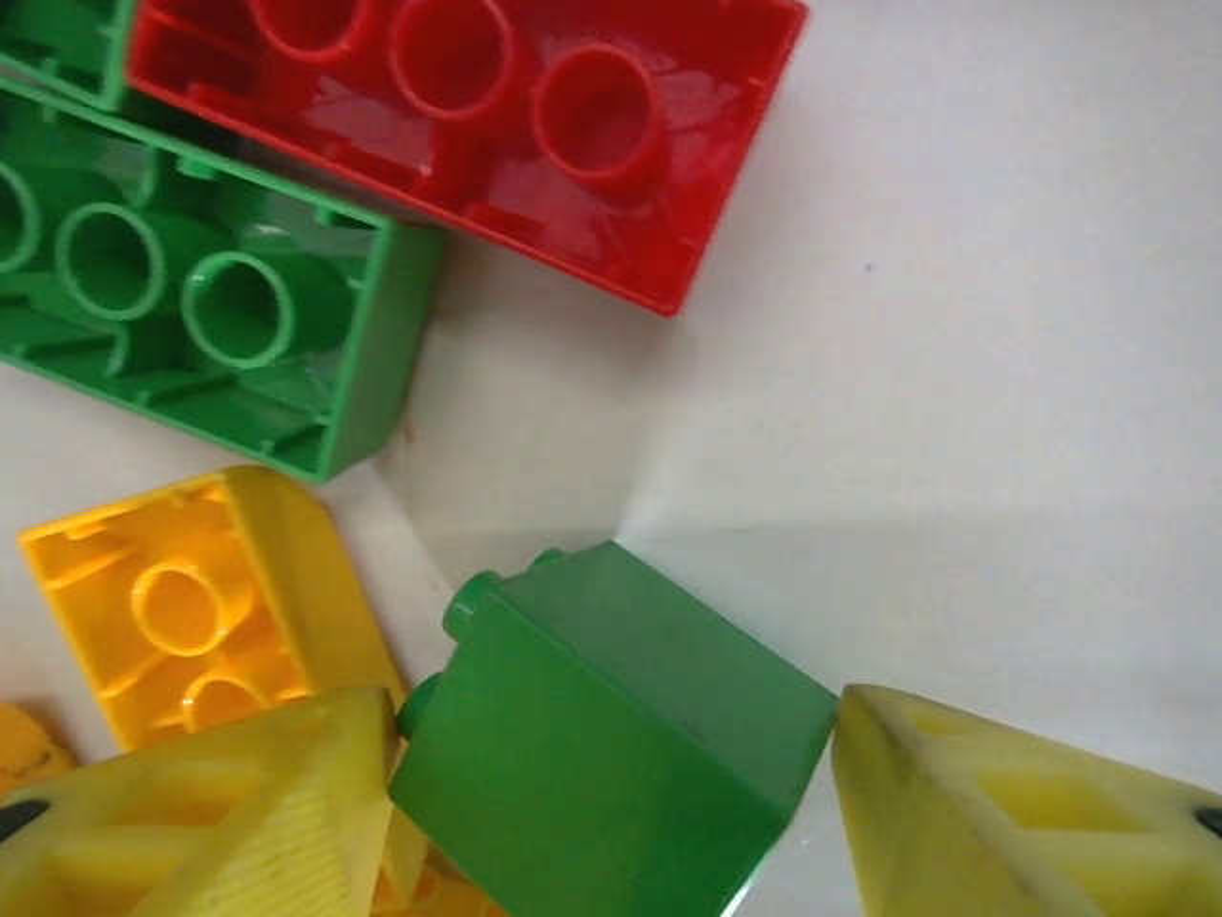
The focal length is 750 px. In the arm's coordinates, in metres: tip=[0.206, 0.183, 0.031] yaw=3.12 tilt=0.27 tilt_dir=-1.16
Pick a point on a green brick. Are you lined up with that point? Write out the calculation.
Green brick: pixel (632, 784)
Spot straight below the gripper: (618, 726)
Error right in the image ≈ 0.004 m
Error up in the image ≈ 0.003 m
Image right, in the arm's axes = (cos(yaw), sin(yaw)) = (cos(3.12), sin(3.12)) = (-1.000, 0.022)
Image up, in the arm's axes = (-sin(yaw), cos(yaw)) = (-0.022, -1.000)
Move = error right × image right + error up × image up = 0.004 × (-1.000, 0.022) + 0.003 × (-0.022, -1.000) = (-0.004, -0.003) m
Target = tip + move = (0.206, 0.183) + (-0.004, -0.003) = (0.202, 0.180) m
Length of the move = √((-0.004)² + (-0.003)²) = 0.005 m
Lined up (within 0.02 m)? 0.005 < 0.02, so yes
